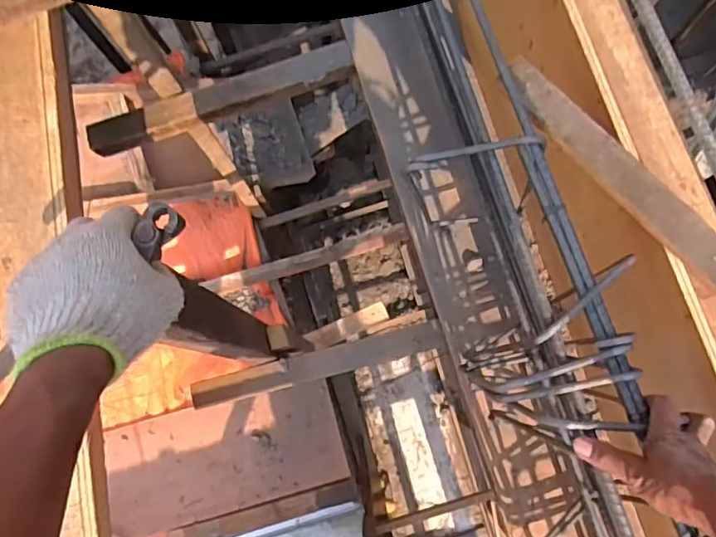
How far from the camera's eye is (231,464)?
1.933 metres

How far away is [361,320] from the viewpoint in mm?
2063

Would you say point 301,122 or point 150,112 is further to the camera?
point 301,122

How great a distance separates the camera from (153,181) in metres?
1.752

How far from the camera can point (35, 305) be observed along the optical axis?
14.41 inches

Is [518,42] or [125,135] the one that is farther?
[125,135]

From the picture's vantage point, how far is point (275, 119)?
1985mm

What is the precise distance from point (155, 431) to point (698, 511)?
1821 millimetres

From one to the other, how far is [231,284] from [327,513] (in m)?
0.857

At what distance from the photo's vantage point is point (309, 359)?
98.4cm

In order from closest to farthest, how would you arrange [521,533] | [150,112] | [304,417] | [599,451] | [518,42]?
[599,451] → [518,42] → [521,533] → [150,112] → [304,417]

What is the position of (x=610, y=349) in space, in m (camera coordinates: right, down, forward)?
(0.245, 0.078, 0.554)

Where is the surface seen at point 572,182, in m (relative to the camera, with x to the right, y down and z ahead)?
(0.292, -0.117, 0.776)

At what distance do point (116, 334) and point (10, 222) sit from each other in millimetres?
330

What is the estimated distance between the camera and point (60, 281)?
0.370m

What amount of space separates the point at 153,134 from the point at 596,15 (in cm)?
77.8

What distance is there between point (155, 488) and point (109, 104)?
1.231m

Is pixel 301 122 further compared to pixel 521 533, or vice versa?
pixel 301 122

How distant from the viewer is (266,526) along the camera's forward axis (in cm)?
185.1

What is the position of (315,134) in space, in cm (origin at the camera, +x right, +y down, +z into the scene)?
(-15.6, -49.4, 210.7)

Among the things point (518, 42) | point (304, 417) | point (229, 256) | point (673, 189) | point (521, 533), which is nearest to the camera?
point (673, 189)

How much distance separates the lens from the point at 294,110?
206.3 centimetres

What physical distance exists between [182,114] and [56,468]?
897 mm
